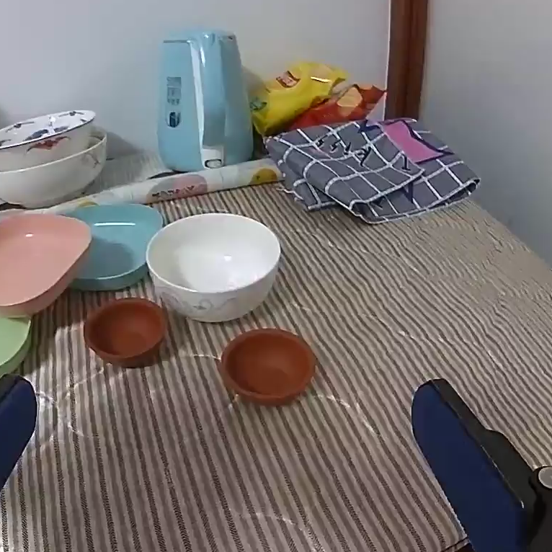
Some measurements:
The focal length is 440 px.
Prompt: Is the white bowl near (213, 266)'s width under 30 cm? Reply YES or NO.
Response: YES.

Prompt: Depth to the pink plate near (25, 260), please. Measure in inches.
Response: Maybe 17.3 in.

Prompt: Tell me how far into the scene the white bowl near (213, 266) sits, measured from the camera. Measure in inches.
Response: The white bowl near (213, 266) sits about 17.6 in away.

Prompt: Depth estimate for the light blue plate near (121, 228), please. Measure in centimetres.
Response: About 52.8 cm from the camera.

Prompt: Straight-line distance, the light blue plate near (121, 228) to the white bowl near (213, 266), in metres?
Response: I get 0.146 m.

